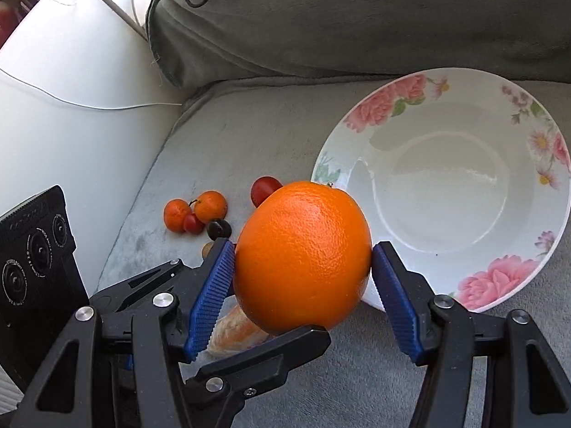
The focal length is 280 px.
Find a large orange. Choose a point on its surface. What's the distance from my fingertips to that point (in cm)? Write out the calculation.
Where the fingertips would meet: at (302, 251), depth: about 12.9 cm
Large orange: at (304, 247), depth: about 10.3 cm
Forward = object depth - fingertip depth = 10.3 - 12.9 = -2.6 cm
Right of the fingertips: about 0.0 cm
Down from the fingertips: about -0.9 cm
Distance = sqrt(forward^2 + right^2 + down^2) = sqrt((-2.6)^2 + 0.0^2 + (-0.9)^2) = 2.8 cm
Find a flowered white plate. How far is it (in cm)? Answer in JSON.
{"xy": [454, 164], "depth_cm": 17.6}
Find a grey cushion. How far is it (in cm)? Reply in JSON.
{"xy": [335, 391], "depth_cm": 14.0}
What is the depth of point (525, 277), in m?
0.098
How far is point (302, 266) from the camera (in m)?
0.100
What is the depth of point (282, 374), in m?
0.086
